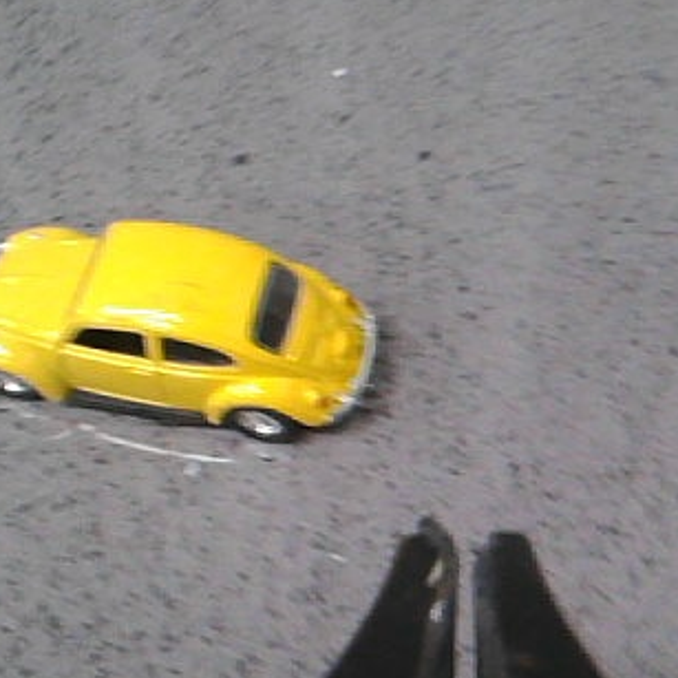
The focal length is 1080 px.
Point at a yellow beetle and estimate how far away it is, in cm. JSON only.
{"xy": [146, 316], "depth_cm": 26.8}
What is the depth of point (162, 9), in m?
0.395
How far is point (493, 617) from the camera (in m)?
0.094
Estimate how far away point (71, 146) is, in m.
0.352
